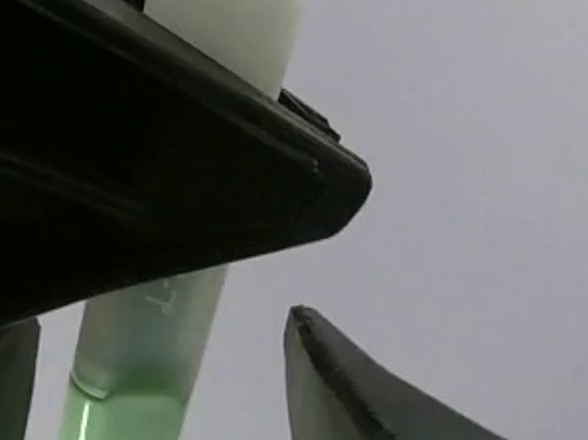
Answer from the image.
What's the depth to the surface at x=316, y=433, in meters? about 0.116 meters
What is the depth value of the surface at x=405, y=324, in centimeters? about 62.6 centimeters
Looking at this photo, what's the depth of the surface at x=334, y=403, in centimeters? about 10.3 centimeters
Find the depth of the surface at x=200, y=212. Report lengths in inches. about 4.4 inches
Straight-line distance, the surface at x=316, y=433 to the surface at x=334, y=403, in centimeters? about 1.5 centimeters
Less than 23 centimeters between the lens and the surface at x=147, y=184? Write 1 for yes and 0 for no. 1
